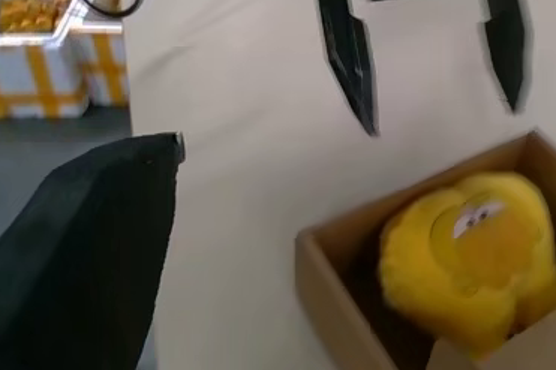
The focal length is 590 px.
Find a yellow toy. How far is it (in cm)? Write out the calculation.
Location: (471, 271)
Endpoints: (389, 303), (551, 234)
Span in pixels = sqrt((551 - 389)**2 + (303 - 234)**2) = 176 px
Real span ~ 8.0 cm
Distance from the camera = focal length * real span / span in pixels = 590 * 8.0 / 176 = 26.8 cm
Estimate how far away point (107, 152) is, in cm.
8.0
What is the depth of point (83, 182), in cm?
7.1
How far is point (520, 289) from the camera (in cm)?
24.6
